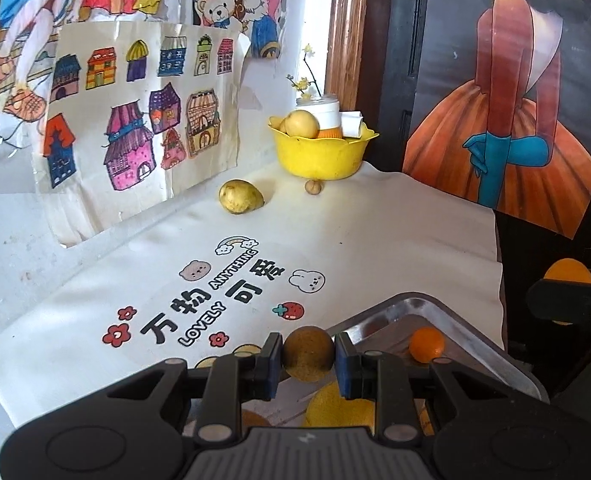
Input: what is distance of the metal tray at (467, 344) to the camera
1: 0.127 meters 2: 0.271 meters
Output: 2
Input: What's the camera's distance to the small nut at (314, 187)?
1: 1.122 meters 2: 0.552 meters 3: 0.272 meters
Output: 2
Input: Give me the range from the camera to the white cloth at (390, 242).
1: 0.445 meters 2: 0.302 meters
Output: 1
Input: Need depth of the yellow bowl at (320, 154) from the camera.
1: 0.867 meters 2: 0.547 meters
Output: 2
Input: Which sits in front relative to the camera, the brown round fruit at (308, 353) or the yellow-green mango at (240, 197)?
1: the yellow-green mango 2: the brown round fruit
Output: 2
Input: How far into the scene is the small orange fruit at (426, 344), counting from the camera?
1: 0.386 meters 2: 0.254 meters
Output: 2
Input: point (507, 63) further than 0.3 meters from cam
1: No 2: Yes
Output: 2
